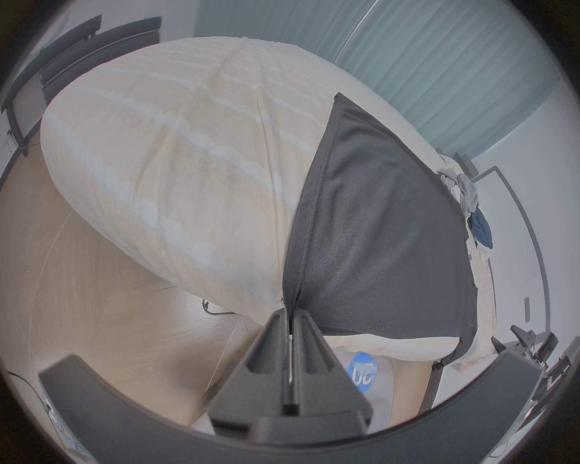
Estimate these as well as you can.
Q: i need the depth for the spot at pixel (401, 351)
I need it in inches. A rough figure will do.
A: 6 in
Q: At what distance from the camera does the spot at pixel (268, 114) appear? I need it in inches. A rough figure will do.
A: 6 in
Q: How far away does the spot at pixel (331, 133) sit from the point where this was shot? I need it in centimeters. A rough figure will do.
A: 19 cm
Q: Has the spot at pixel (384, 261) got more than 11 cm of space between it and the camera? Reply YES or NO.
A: YES
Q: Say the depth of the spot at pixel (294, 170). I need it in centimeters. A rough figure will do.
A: 14 cm
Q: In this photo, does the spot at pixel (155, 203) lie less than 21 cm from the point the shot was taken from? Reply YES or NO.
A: YES
